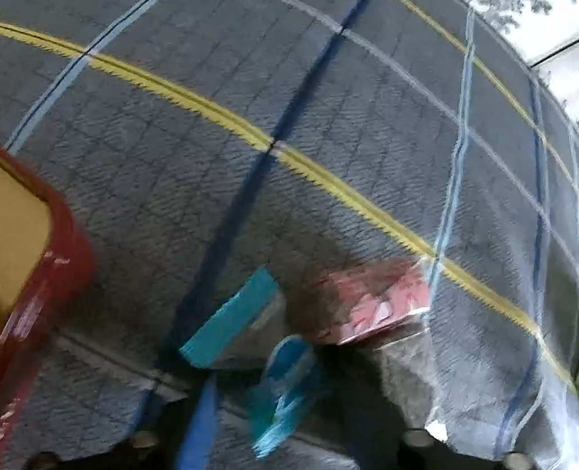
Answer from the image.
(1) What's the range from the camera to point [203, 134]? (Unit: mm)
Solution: 143 mm
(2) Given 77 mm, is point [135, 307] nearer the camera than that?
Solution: no
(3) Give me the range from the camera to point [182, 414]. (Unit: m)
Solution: 0.080 m
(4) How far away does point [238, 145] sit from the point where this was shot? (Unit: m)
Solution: 0.148 m
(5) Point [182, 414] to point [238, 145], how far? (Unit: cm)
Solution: 11.0 cm
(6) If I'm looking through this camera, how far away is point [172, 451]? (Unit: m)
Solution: 0.065 m
